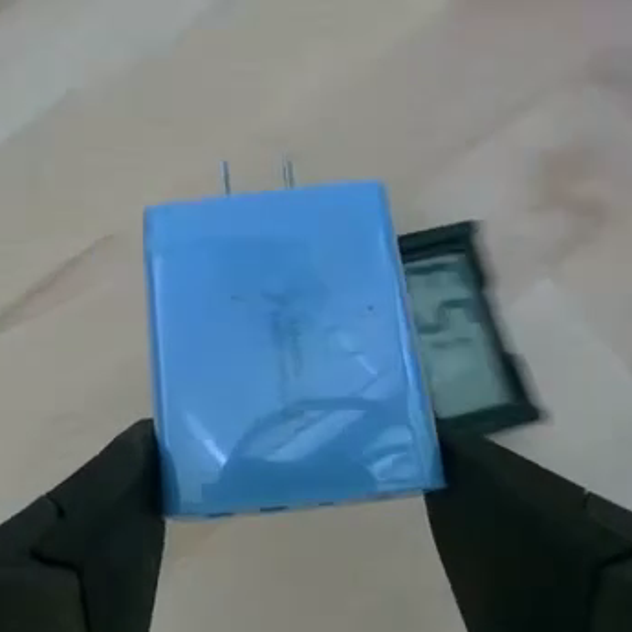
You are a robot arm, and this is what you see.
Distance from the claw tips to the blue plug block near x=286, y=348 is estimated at 2.2 centimeters.
